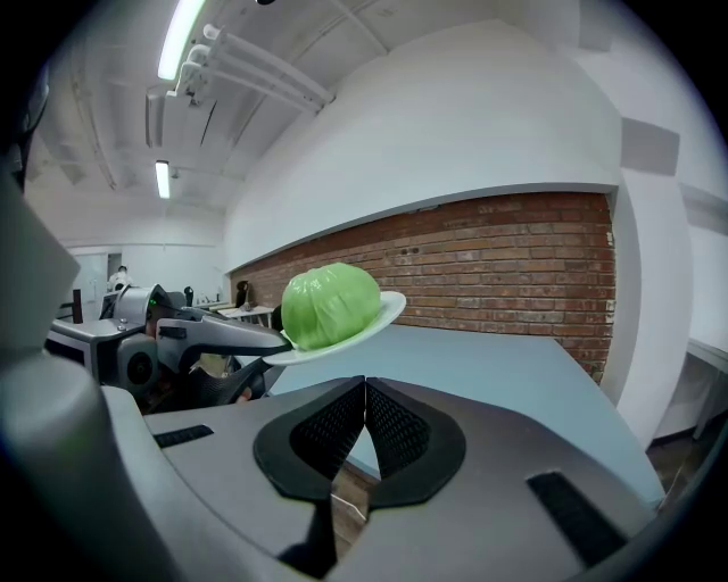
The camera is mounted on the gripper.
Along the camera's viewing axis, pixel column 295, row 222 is 54.8 inches out.
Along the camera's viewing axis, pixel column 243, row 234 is 90.9 inches out.
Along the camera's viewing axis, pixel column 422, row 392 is 3.3 inches out.
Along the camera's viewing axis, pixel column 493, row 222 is 26.7 inches out.
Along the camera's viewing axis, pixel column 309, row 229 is 49.9 inches out.
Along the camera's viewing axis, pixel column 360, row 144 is 37.1 inches out.
